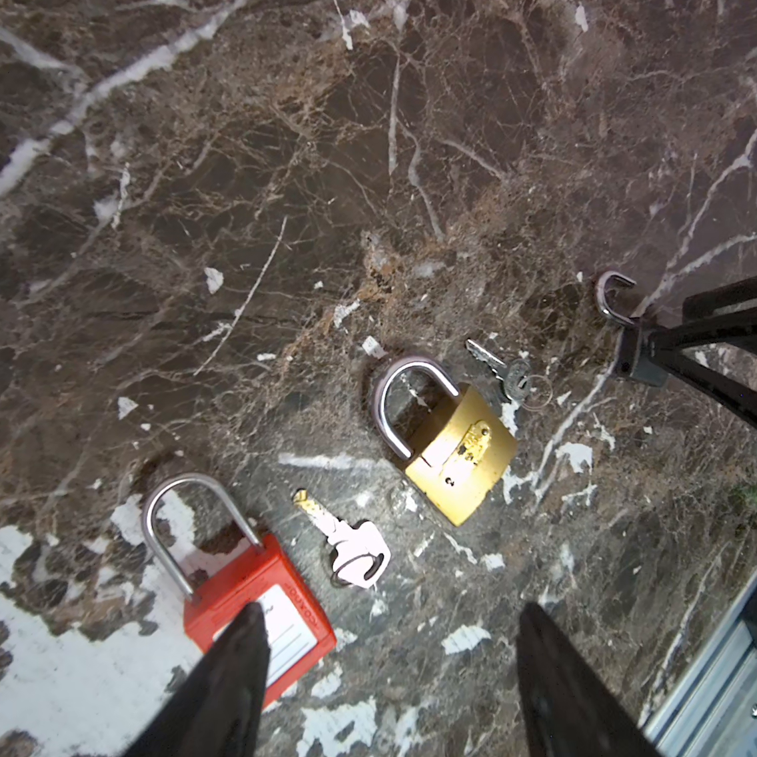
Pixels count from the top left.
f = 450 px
To drag the shackle at [203, 480] away from the centre of the photo, which way should it be pulled, left or right?
Left

If a strip of tape covers one side edge of the picture far enough to hide the shackle at [203, 480] but not the silver key at [514, 374], which edge is it on: left or right?
Left

The red padlock at [261, 577] should sit in the middle of the final image. Trimming is not allowed, only adding canvas: which side, left or right?
Left

To avoid crossing, the arm entering from the image's right edge should take which object, the red padlock at [261, 577] or the brass padlock at [466, 444]?
The brass padlock

